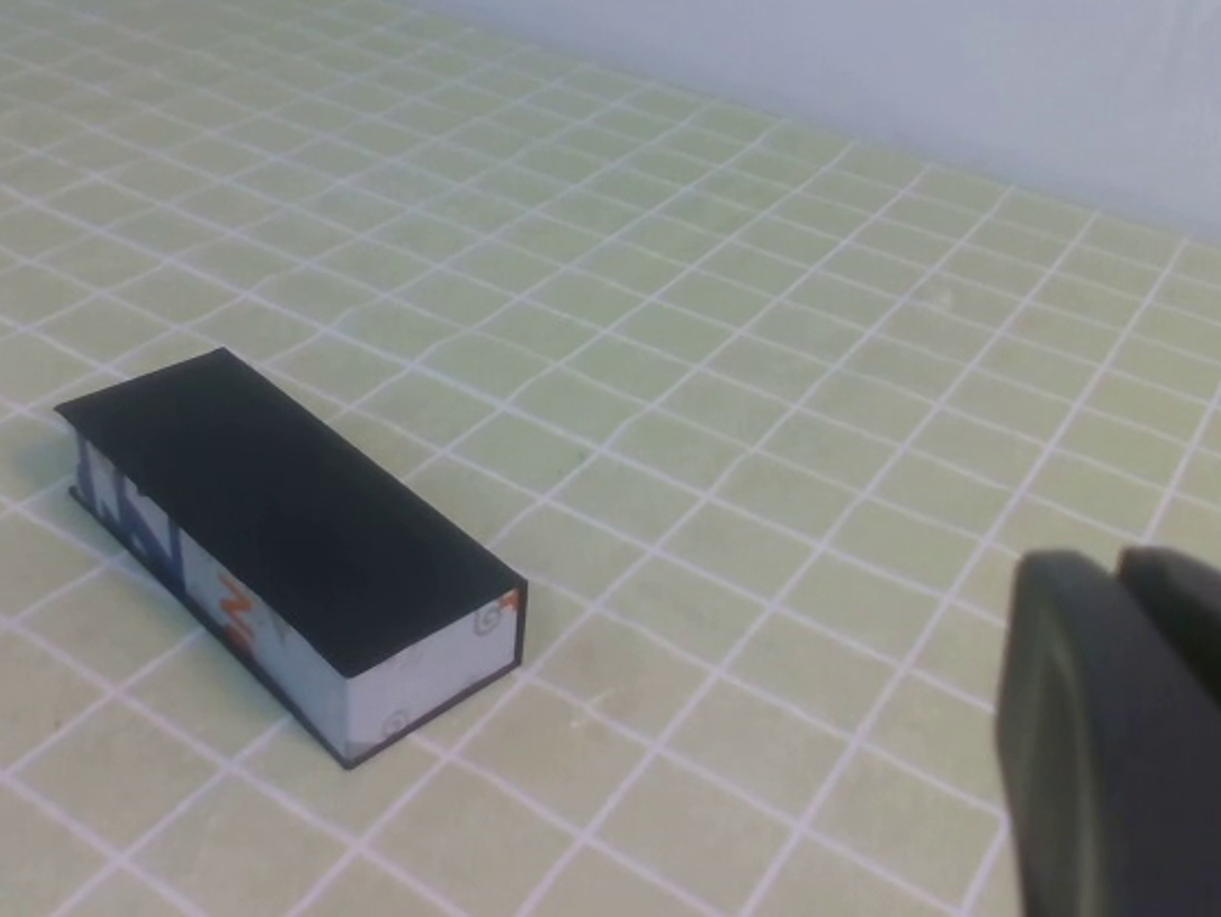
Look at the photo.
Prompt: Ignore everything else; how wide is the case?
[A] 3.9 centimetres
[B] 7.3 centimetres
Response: B

